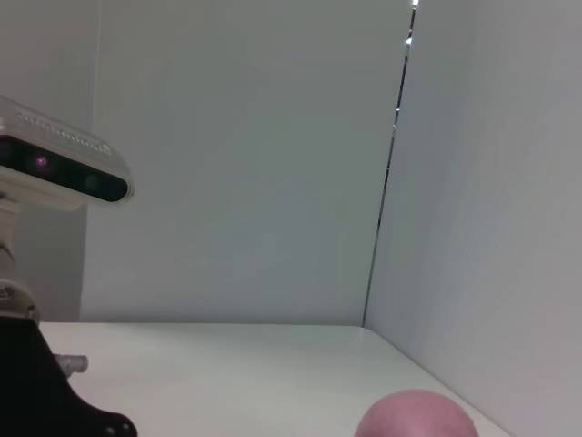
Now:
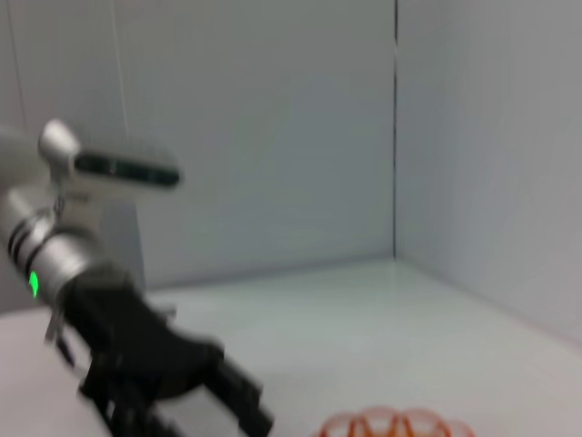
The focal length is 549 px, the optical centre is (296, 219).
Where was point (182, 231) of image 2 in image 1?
[132, 259]
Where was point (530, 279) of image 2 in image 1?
[517, 385]
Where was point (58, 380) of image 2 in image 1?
out of view
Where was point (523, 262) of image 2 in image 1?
[511, 363]
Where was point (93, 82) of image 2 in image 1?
[65, 76]
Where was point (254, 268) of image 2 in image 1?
[206, 314]
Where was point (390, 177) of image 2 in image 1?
[372, 240]
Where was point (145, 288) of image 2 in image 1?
[75, 317]
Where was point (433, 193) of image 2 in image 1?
[417, 266]
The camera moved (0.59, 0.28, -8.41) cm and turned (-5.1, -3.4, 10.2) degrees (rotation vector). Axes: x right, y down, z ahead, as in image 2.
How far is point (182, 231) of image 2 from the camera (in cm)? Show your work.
Match in image 1: (132, 259)
Lens distortion: small
Without the rotation = (132, 259) rotated by (5.1, 3.4, -10.2) degrees = (173, 235)
Shift in x = 173 − 182 = -9 px, too small to triangulate
Estimated depth ≈ 81.3 cm
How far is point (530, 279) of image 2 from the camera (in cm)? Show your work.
Match in image 1: (517, 385)
Lens distortion: small
Without the rotation = (517, 385) rotated by (5.1, 3.4, -10.2) degrees = (573, 292)
Shift in x = 573 − 530 = 43 px
Pixels from centre = 573 − 296 = 277 px
Depth = (focal length × move right − pixels from centre × move ahead) ÷ shift = (549 × 0.59 − 277 × (-8.41)) ÷ 43 = (323.91 − (-2329.57)) ÷ 43 = 2653.48 ÷ 43 = 61.7 cm
